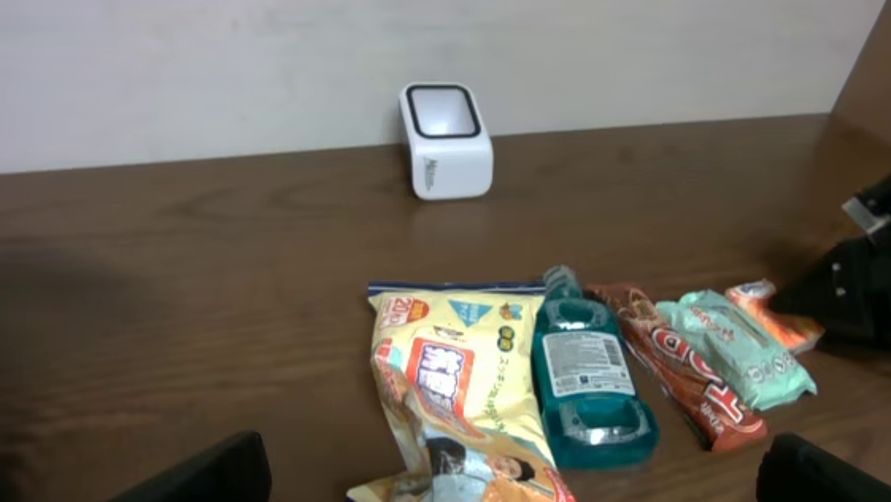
### Fingertips to the teal packet, what's the distance?
a) 16 centimetres
b) 36 centimetres
b

### Is the separation between the snack bag @ (728, 424) and the tool tip below 10 centimetres?
a) Yes
b) No
b

### How far should the end effector advance along its axis to be level with the bottle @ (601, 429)?
a) 4 centimetres
b) 18 centimetres
c) 6 centimetres
d) 11 centimetres
b

### Where does the bottle sit laterally compared with the fingertips?
a) left: 6 centimetres
b) right: 6 centimetres
b

